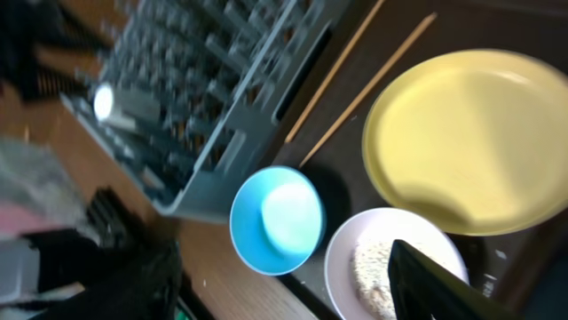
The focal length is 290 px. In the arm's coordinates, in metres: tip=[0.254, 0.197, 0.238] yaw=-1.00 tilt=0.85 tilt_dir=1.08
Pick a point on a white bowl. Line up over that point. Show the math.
White bowl: pixel (393, 223)
Where the gripper would land: (397, 251)
Error right in the image ≈ 0.004 m
Error up in the image ≈ 0.027 m
Image right, in the arm's axes = (cos(yaw), sin(yaw)) = (cos(-1.00), sin(-1.00)) = (0.540, -0.841)
Image up, in the arm's axes = (-sin(yaw), cos(yaw)) = (0.841, 0.540)
Move = error right * image right + error up * image up = 0.004 * (0.540, -0.841) + 0.027 * (0.841, 0.540) = (0.025, 0.011) m
Target = tip + move = (0.254, 0.197) + (0.025, 0.011) = (0.279, 0.208) m
Length of the move = sqrt(0.025^2 + 0.011^2) = 0.027 m
Already lined up (within 0.02 m)? 0.027 >= 0.02, so no
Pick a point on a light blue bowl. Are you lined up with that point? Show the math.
Light blue bowl: pixel (277, 210)
Where the gripper would land: (397, 251)
Error right in the image ≈ -0.143 m
Error up in the image ≈ 0.051 m
Image right, in the arm's axes = (cos(yaw), sin(yaw)) = (cos(-1.00), sin(-1.00)) = (0.540, -0.841)
Image up, in the arm's axes = (-sin(yaw), cos(yaw)) = (0.841, 0.540)
Move = error right * image right + error up * image up = -0.143 * (0.540, -0.841) + 0.051 * (0.841, 0.540) = (-0.034, 0.148) m
Target = tip + move = (0.254, 0.197) + (-0.034, 0.148) = (0.220, 0.345) m
Length of the move = sqrt((-0.034)^2 + 0.148^2) = 0.152 m
Lined up (within 0.02 m)? 0.152 >= 0.02, so no
